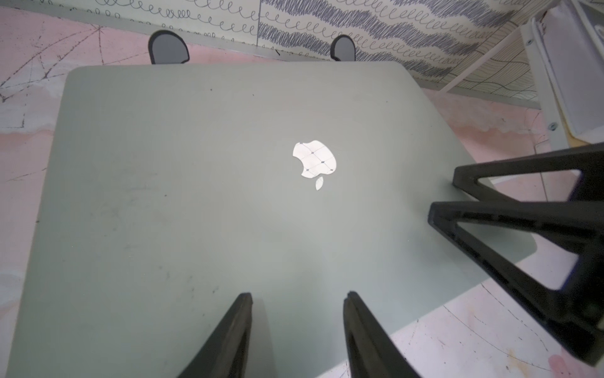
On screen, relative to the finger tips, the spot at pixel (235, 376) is lower.
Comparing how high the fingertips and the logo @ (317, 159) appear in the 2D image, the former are lower.
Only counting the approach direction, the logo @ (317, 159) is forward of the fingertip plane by 8.3 cm.
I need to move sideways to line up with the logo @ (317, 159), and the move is 1.4 cm right.
